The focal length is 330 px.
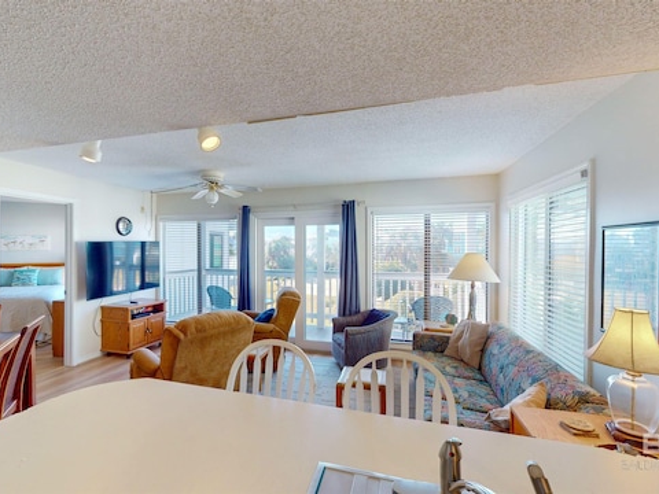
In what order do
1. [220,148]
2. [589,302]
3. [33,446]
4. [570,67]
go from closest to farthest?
1. [33,446]
2. [570,67]
3. [589,302]
4. [220,148]

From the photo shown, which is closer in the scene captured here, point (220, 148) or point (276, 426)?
point (276, 426)

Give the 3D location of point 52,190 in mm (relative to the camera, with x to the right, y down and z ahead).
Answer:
(-3175, -653, 3477)

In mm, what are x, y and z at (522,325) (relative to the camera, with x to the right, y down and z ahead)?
(1891, 788, 3550)

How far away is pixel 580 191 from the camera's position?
2.46 meters

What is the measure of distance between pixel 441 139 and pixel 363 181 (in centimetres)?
178

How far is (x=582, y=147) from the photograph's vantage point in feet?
7.82

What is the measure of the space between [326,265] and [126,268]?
110 inches

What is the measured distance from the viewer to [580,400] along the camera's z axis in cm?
182

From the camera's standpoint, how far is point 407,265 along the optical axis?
4.60m

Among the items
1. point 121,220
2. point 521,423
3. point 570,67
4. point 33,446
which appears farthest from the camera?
point 121,220

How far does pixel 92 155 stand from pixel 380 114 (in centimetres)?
216

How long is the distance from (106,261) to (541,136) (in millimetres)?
4841

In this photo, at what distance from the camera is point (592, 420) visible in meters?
1.64

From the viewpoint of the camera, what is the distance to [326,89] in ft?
4.10

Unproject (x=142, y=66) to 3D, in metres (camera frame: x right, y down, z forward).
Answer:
(-0.61, -0.59, 1.02)

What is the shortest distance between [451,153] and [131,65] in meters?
2.87

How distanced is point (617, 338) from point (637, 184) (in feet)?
2.91

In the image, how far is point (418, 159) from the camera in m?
3.48

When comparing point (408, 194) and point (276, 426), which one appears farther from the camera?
point (408, 194)

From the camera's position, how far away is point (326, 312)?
4.87m

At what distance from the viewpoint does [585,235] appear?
2329mm

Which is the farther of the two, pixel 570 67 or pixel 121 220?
pixel 121 220
